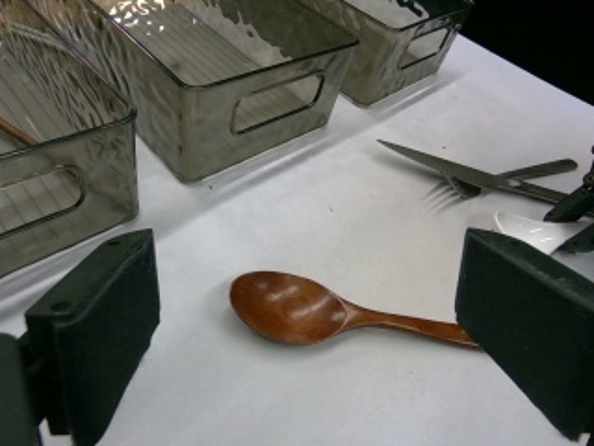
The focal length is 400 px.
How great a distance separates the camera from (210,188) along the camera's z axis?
0.907 feet

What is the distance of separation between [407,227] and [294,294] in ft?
0.391

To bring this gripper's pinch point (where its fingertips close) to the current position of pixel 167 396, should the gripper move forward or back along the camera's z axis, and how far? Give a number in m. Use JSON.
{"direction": "forward", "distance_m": 0.073}

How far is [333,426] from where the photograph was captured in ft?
0.646

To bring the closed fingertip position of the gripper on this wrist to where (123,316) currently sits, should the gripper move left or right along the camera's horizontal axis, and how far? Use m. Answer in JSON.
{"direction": "left", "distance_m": 0.038}

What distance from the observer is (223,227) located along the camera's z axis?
0.845ft

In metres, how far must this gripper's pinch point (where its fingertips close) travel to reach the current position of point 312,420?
0.121

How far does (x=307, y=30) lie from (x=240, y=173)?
13.5 centimetres

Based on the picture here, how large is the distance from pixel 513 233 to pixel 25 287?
31.3 cm

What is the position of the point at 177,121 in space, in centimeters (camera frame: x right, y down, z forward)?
(-7.2, -6.1, 23.8)

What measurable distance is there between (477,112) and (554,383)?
1.352 feet

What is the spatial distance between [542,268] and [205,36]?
0.406 metres

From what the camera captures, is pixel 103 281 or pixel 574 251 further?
pixel 574 251

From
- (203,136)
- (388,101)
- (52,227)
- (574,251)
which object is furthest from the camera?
(388,101)

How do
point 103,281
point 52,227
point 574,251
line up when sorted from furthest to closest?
point 574,251 → point 52,227 → point 103,281

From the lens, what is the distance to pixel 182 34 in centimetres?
39.7

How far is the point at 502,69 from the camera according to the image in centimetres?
51.7

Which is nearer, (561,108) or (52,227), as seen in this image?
(52,227)

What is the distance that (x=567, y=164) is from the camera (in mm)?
397

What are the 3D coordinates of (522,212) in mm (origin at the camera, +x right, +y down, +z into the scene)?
(185, -8, 339)

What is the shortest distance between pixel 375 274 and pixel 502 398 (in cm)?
9.7

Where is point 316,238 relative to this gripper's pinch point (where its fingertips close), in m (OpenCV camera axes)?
(0.009, 0.003, 0.157)

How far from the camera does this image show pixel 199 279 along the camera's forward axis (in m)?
0.230

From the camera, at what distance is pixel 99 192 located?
0.680ft

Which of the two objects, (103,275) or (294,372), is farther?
(294,372)

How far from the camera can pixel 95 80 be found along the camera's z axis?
212 millimetres

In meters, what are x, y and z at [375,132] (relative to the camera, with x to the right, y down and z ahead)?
(0.070, -0.081, 0.366)
